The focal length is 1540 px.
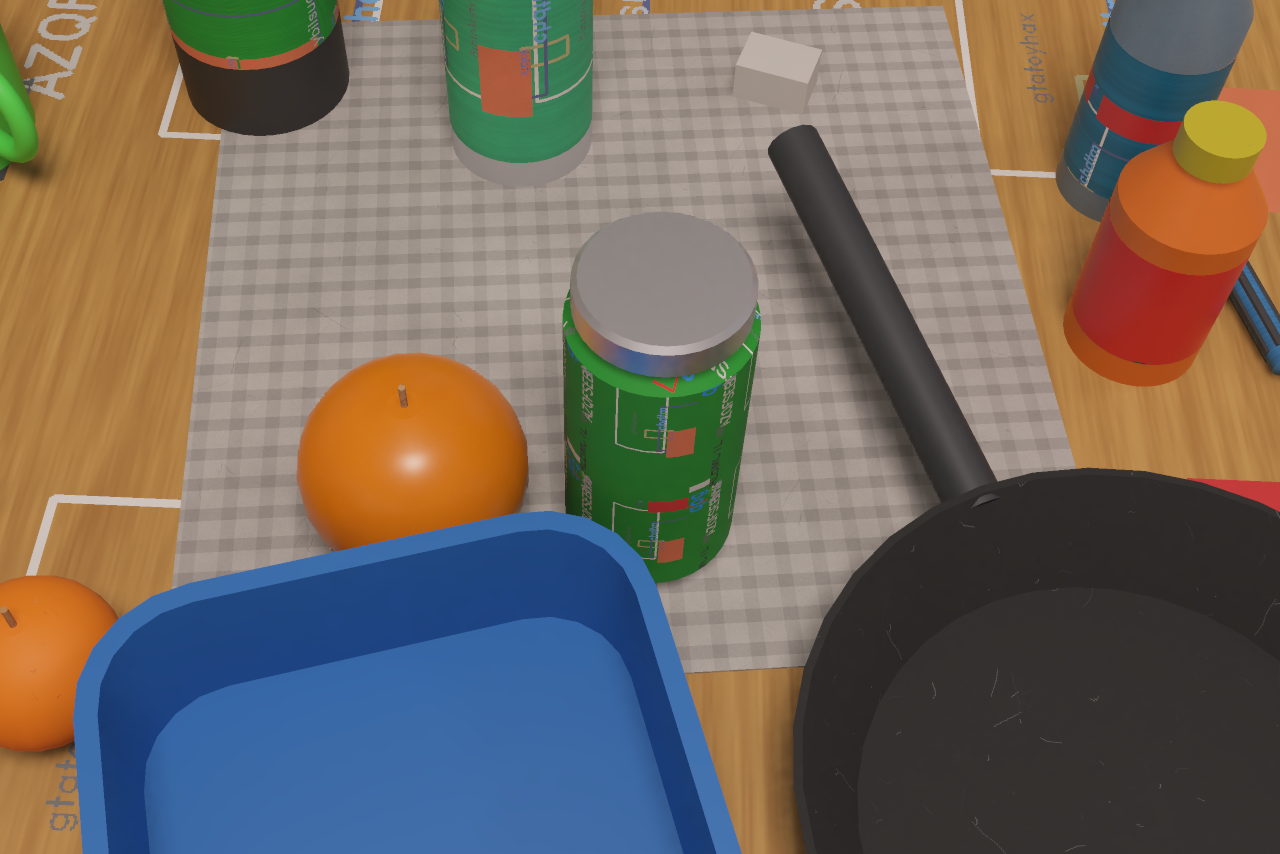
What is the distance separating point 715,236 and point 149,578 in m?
0.25

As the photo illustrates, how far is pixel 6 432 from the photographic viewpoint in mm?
616

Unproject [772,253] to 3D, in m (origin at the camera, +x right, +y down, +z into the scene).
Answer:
(0.058, -0.077, 0.682)

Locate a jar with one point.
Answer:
[659, 384]

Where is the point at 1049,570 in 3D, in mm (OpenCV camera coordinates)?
(154, 54, 580)

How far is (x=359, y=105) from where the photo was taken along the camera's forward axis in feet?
2.38

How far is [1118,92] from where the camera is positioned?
647mm

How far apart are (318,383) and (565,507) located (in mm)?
122

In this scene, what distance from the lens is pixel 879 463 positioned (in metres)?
0.62

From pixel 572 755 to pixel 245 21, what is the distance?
343mm

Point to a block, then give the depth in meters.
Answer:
(776, 73), 0.720 meters

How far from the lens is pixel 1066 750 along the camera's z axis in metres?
0.55

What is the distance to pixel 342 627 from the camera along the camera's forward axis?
0.54m

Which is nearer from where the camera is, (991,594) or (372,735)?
(372,735)

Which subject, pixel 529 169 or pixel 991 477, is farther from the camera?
pixel 529 169

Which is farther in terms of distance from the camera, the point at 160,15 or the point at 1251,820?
the point at 160,15

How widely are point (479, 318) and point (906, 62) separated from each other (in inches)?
10.20

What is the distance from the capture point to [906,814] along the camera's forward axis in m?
0.53

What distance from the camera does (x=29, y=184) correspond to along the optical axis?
2.273 feet
